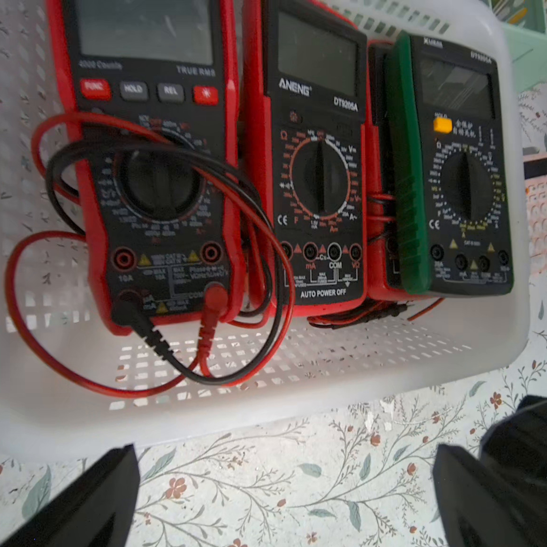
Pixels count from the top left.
Prompt: To reach the red meter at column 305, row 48 starting at the green multimeter, which would be the wrong way to move in the image, right or left? Format: JSON
Response: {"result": "right"}

Prompt: In the camera image, with column numbers increasing leftward, does the green multimeter have a smaller or larger column number than the gripper? Format: JSON
Response: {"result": "smaller"}

Prompt: To approach the white perforated plastic basket at column 34, row 416, should a gripper at the image's centre head left or right in the picture? Format: JSON
Response: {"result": "left"}

